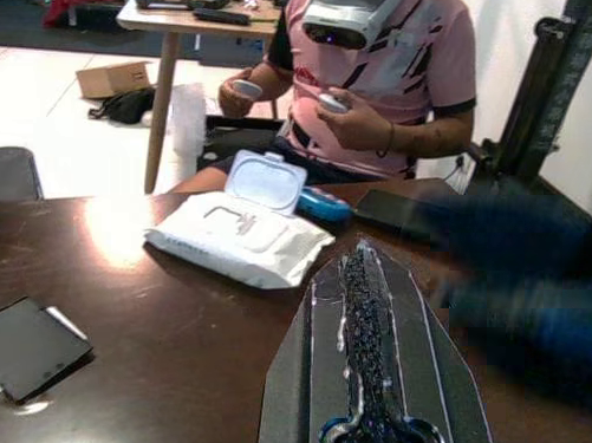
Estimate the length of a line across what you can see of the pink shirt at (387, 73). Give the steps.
Real size ≈ 35.4 cm
Opposite edges: (293, 76), (474, 72)
Size in the image = √((474 − 293)² + (76 − 72)²) = 181 px
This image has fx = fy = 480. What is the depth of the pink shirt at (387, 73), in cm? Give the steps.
Depth = focal length × real size ÷ size in the image = 480 × 35.4 ÷ 181 = 93.9 cm
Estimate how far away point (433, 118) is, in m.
0.962
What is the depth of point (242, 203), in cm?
48.5
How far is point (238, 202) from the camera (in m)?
0.487
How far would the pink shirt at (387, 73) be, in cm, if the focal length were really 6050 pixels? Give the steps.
Depth = focal length × real size ÷ size in the image = 6050 × 35.4 ÷ 181 = 1183.3 cm
